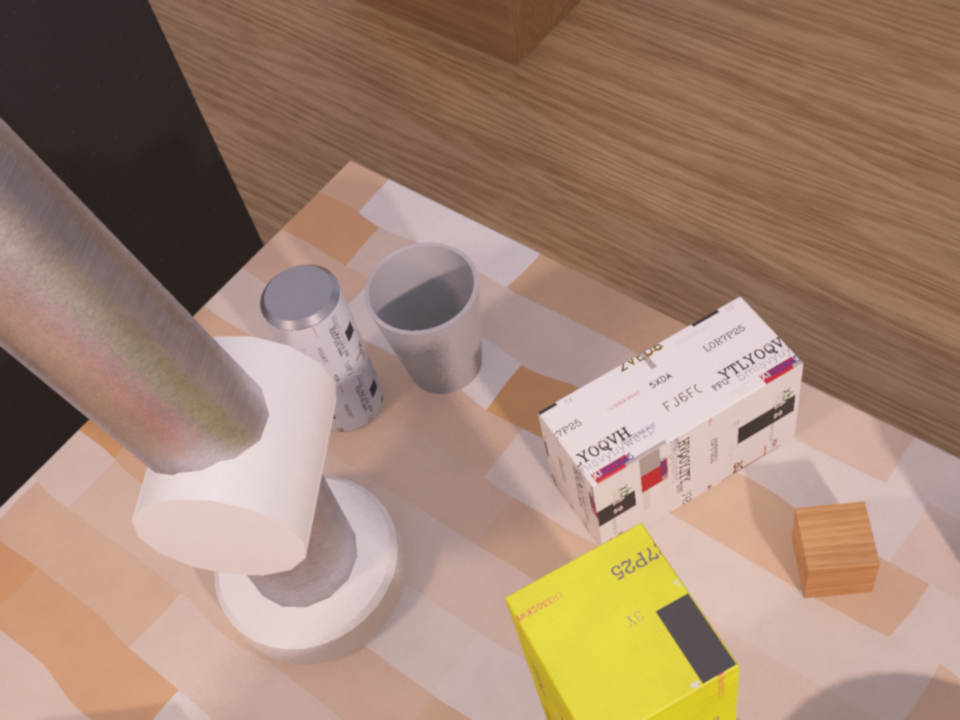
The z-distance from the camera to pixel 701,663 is 51 cm.
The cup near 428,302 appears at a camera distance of 86 cm.
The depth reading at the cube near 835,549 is 70 cm.
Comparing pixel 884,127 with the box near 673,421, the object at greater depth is pixel 884,127.
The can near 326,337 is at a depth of 76 cm.
